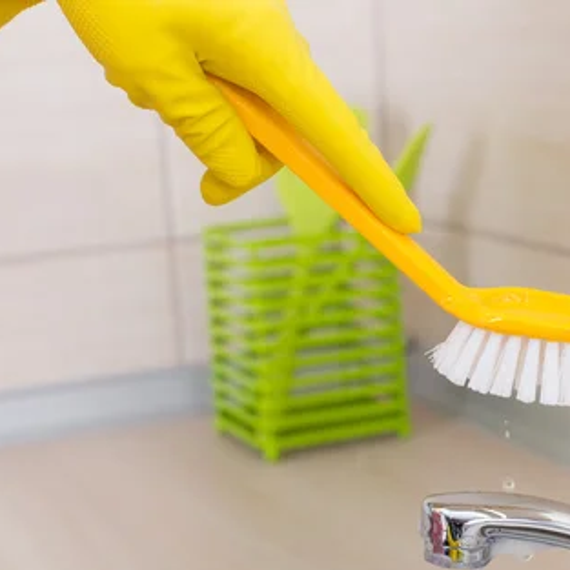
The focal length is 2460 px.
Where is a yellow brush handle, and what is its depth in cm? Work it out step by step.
Pixel: (337, 192)
Edges: (210, 77), (456, 295)
Size in the image = √((456 − 210)² + (295 − 77)²) = 329 px
Real size ≈ 13.6 cm
Distance = focal length × real size ÷ size in the image = 2460 × 13.6 ÷ 329 = 101.7 cm
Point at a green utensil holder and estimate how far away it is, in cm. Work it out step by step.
Pixel: (306, 325)
Edges: (299, 448), (310, 190)
Size in the image = √((310 − 299)² + (448 − 190)²) = 258 px
Real size ≈ 16.8 cm
Distance = focal length × real size ÷ size in the image = 2460 × 16.8 ÷ 258 = 160.2 cm
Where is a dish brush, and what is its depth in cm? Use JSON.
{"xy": [485, 317], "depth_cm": 100.2}
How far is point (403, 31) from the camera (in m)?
1.674
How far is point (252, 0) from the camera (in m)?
0.995
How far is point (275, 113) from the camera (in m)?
1.027
